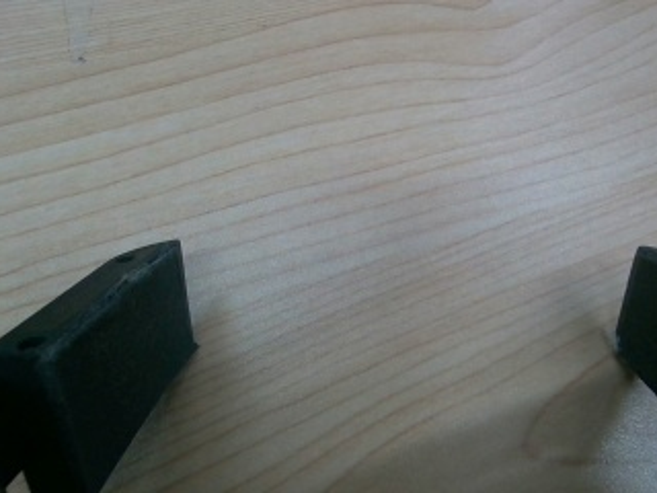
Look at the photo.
> Along the viewing direction, how far away is the surface at <173, 132>? Tell me briefly.
I'd say 5.0 in.
> Based on this photo, what's the distance between the surface at <304, 171> and the surface at <341, 50>? Tell me briefly.
Estimated: 1.8 in.
> How much is the distance from the surface at <173, 132> to the surface at <175, 60>? Tell me briefly.
Estimated: 1.1 in.
> Say the depth of the surface at <304, 171>. Tell me briefly.
4.7 in or so.
> Calculate the distance from the surface at <633, 204> to the surface at <614, 212>. Tell me briefly.
Somewhere around 0.2 in.
> Find the depth of the surface at <341, 50>. Tell me briefly.
The camera is 5.4 in from the surface at <341, 50>.
> From the camera's viewpoint, is the surface at <21, 58> closer in than the surface at <614, 212>? Reply YES or NO.
NO.
> If I'm looking through this camera, how far away is the surface at <175, 60>? Tell me briefly.
Depth: 5.4 in.
